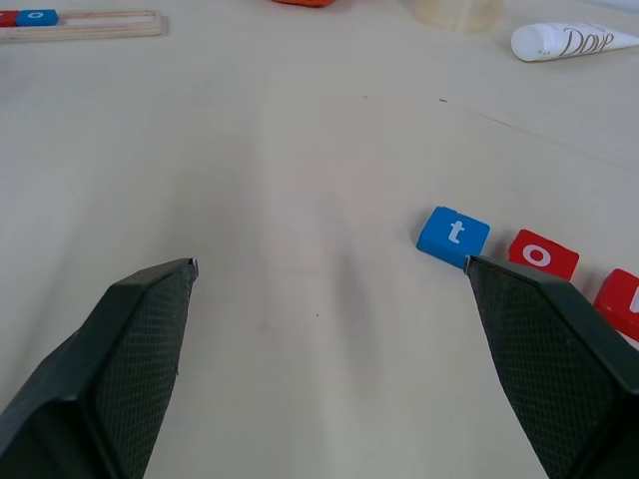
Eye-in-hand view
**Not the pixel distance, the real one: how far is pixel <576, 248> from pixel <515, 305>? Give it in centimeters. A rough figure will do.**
Somewhere around 18cm.

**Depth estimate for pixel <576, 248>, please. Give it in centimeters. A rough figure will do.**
I'd estimate 22cm.

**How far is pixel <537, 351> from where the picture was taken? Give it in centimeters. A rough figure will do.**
Looks like 7cm.

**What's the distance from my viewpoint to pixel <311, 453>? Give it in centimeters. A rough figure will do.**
The depth is 15cm.

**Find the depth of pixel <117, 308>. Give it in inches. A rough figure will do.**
3in.

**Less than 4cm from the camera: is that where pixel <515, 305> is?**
Nope

